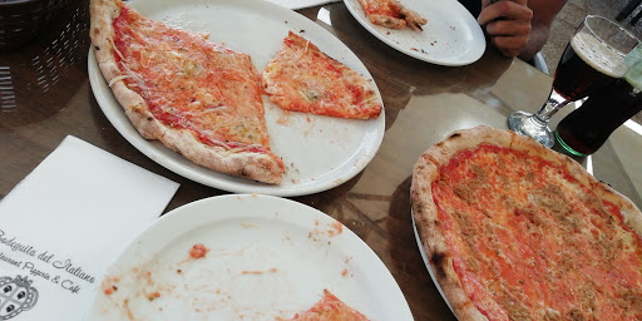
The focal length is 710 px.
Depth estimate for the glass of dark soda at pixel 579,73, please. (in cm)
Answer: about 81.2 cm
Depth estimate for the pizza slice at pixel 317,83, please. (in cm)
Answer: about 79.1 cm
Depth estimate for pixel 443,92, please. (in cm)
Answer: about 87.7 cm
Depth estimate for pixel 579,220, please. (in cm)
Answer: about 76.4 cm
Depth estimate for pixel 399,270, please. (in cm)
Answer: about 65.8 cm
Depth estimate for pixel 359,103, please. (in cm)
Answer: about 77.9 cm
